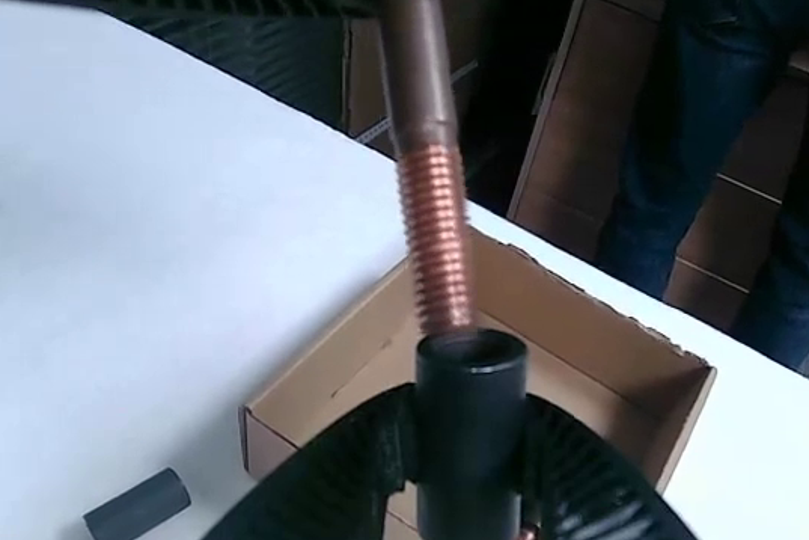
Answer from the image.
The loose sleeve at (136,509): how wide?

about 1.8 centimetres

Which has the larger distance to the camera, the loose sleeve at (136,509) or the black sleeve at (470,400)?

the loose sleeve

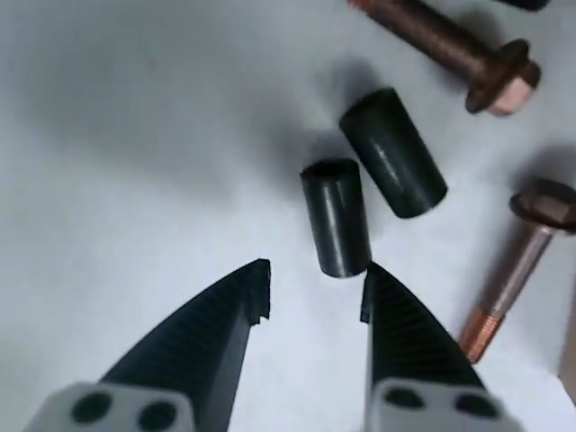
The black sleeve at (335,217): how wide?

about 1.8 centimetres

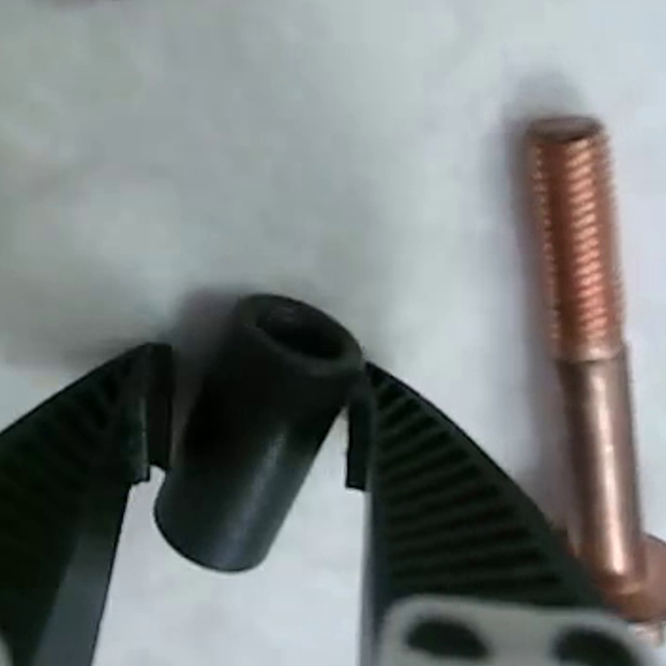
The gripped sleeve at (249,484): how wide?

about 1.9 centimetres

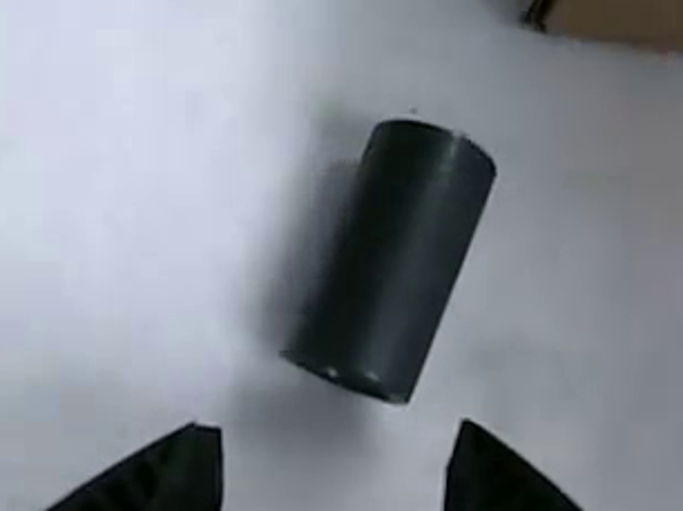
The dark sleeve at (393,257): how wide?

about 1.9 centimetres

